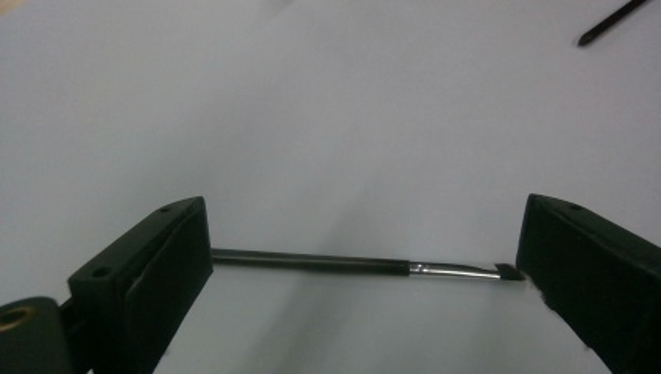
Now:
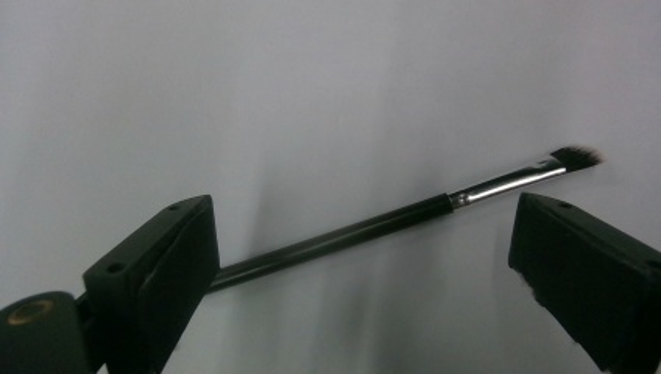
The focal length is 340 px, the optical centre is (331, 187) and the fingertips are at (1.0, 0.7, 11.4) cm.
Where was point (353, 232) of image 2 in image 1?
[325, 260]
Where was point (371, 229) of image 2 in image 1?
[339, 264]
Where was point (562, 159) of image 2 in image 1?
[501, 270]
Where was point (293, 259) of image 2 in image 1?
[268, 262]
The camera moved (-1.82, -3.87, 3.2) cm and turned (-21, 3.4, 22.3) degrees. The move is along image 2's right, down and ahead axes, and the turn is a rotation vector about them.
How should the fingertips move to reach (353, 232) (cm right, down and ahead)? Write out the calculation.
In image 1: (325, 260)
Lens distortion: small
With the camera's turn undone = (325, 260) rotated by (21, -3.4, -22.3) degrees = (309, 138)
Shift in y = 138 - 232 = -94 px
Pixels from centre = 138 - 187 = -49 px
Depth = (focal length * move down - pixels from centre * move ahead) / shift = (340 * (-3.87) - (-49) * 3.2) / (-94) = (-1315.8 - (-156.8)) / (-94) = -1159 / (-94) = 12.3 cm
Right of the camera = (x - centre x) * depth / focal length = (353 - 331) * 12.3 / 340 = 0.8 cm
Down from the camera = (y - centre y) * depth / focal length = (232 - 187) * 12.3 / 340 = 1.6 cm
Offset = (right, down, depth) - fingertips = (0.8, 1.6, 12.3) - (1.0, 0.7, 11.4) = (-0.2, 0.9, 0.9) cm
Between the fingers? maybe
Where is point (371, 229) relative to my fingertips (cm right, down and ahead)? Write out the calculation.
In image 1: (339, 264)
Lens distortion: small
With the camera's turn undone = (339, 264) rotated by (21, -3.4, -22.3) degrees = (323, 136)
Shift in y = 136 - 229 = -93 px
Pixels from centre = 136 - 187 = -51 px
Depth = (focal length * move down - pixels from centre * move ahead) / shift = (340 * (-3.87) - (-51) * 3.2) / (-93) = (-1315.8 - (-163.2)) / (-93) = -1152.6 / (-93) = 12.4 cm
Right of the camera = (x - centre x) * depth / focal length = (371 - 331) * 12.4 / 340 = 1.5 cm
Down from the camera = (y - centre y) * depth / focal length = (229 - 187) * 12.4 / 340 = 1.5 cm
Offset = (right, down, depth) - fingertips = (1.5, 1.5, 12.4) - (1.0, 0.7, 11.4) = (0.5, 0.8, 1.0) cm
Between the fingers? maybe
